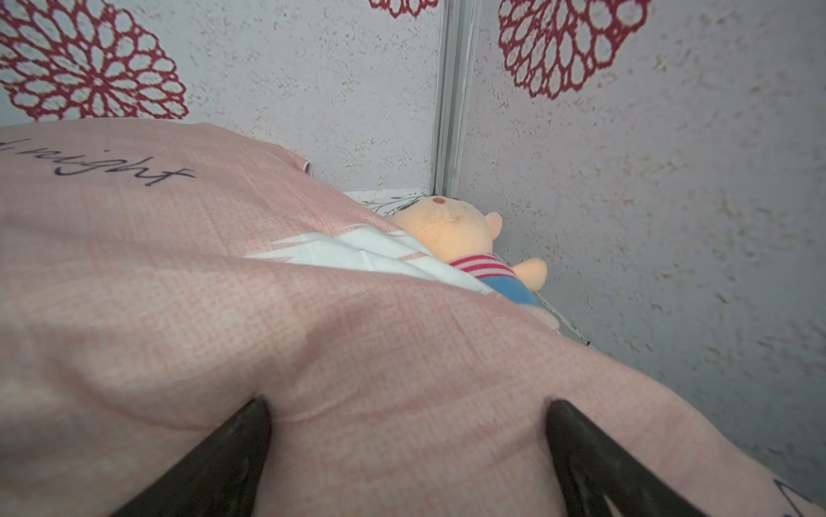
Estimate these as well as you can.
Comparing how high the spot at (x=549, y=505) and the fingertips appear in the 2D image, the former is lower.
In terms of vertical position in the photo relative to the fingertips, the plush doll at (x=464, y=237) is further up.
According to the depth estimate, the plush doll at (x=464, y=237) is 23.5 cm from the camera.
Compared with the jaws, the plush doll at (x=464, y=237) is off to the right.
